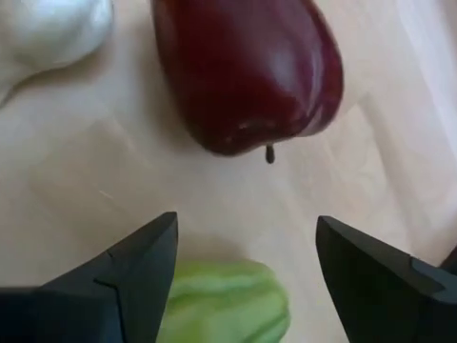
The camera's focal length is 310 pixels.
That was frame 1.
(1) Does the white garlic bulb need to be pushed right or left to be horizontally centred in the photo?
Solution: right
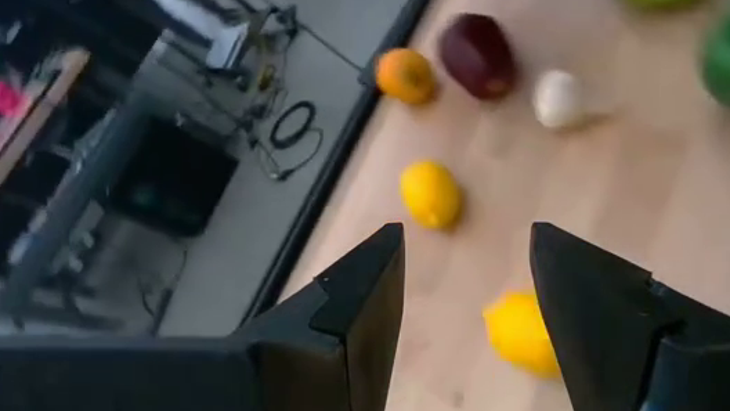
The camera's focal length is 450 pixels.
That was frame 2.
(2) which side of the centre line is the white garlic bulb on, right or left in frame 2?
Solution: right
